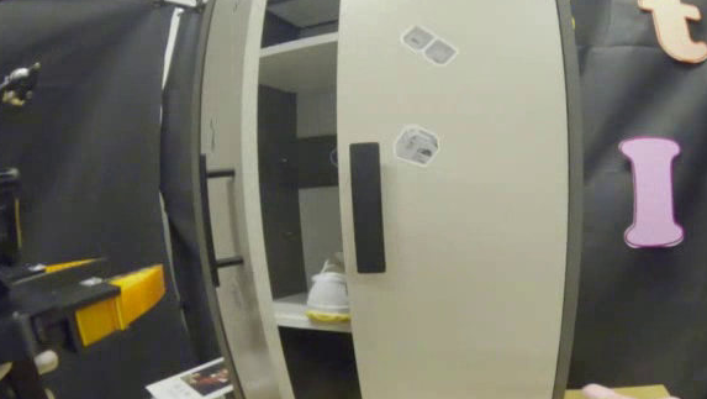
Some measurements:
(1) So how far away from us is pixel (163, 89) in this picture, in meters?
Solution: Pixel (163, 89) sits about 1.057 meters away.
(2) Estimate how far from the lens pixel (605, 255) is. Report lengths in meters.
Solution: The depth is 0.714 meters.
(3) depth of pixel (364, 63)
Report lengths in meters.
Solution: Maybe 0.341 meters.
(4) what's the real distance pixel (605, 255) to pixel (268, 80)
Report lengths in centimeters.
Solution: About 76.7 centimeters, straight-line.
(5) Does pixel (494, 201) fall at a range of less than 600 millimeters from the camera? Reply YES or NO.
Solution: YES
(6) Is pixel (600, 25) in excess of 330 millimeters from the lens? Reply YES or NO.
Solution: YES
